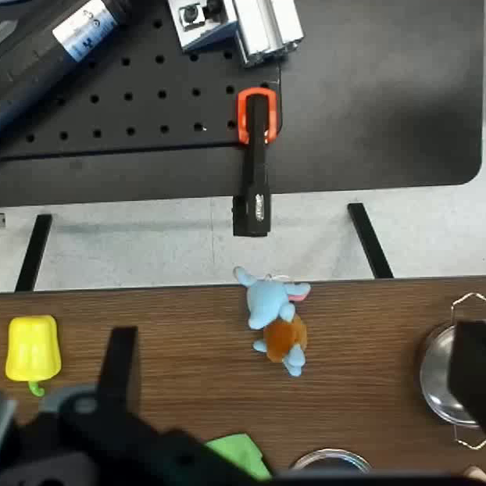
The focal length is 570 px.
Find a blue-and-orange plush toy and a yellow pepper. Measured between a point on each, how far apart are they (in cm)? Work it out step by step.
Blue-and-orange plush toy: at (275, 312), depth ≈ 52.1 cm
Yellow pepper: at (33, 349), depth ≈ 51.8 cm
Offset across the image ≈ 22.2 cm
Depth offset = 52.1 - 51.8 = 0.3 cm
Straight-line distance = √(offset across the image² + depth offset²) = √(22.2² + 0.3²) = 22.2 cm
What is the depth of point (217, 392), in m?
0.557
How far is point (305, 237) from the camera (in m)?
1.310
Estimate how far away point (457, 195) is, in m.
1.307
